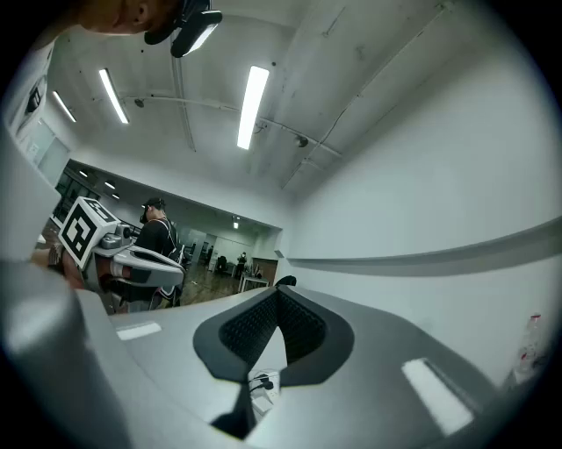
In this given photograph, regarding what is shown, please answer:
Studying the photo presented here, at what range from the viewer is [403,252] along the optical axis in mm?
636

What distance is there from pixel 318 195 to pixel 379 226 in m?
1.104

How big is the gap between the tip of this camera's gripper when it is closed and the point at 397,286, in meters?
1.070

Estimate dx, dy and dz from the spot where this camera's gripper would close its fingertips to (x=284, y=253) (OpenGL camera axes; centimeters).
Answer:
(3.8, -53.4, -235.7)

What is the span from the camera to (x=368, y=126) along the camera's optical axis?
106.3cm

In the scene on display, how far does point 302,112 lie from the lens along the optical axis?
119.5 centimetres

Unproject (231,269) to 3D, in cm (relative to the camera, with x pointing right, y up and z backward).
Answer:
(-169.7, -156.1, -402.8)

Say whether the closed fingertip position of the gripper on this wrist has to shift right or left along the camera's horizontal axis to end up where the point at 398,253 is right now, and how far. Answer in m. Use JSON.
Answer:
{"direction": "right", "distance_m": 0.728}

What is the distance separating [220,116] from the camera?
137.1cm

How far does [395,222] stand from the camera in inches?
28.88

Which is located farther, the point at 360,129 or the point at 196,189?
the point at 196,189

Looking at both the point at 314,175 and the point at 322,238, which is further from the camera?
the point at 314,175

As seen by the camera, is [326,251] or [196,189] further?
[196,189]

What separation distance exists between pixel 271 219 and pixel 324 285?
1501 mm

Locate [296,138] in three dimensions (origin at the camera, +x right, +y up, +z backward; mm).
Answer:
(146, 935, -1341)

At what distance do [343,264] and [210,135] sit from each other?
2542mm

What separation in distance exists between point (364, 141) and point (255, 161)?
160.5 cm

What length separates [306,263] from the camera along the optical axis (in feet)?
6.323

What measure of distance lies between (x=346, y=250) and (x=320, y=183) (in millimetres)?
1124

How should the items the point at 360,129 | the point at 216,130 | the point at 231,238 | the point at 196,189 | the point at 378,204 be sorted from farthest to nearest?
the point at 231,238 → the point at 196,189 → the point at 216,130 → the point at 360,129 → the point at 378,204

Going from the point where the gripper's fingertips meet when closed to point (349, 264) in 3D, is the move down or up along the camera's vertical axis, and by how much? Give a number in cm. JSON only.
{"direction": "down", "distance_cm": 36.2}

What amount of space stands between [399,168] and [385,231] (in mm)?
472

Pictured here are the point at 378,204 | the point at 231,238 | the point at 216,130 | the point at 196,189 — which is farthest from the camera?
the point at 231,238

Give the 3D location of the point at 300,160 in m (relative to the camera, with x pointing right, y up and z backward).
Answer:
(0.267, 0.953, -1.909)

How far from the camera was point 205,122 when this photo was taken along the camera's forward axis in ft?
4.800

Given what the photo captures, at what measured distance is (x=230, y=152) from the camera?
199.9 cm

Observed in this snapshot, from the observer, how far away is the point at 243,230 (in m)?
4.362
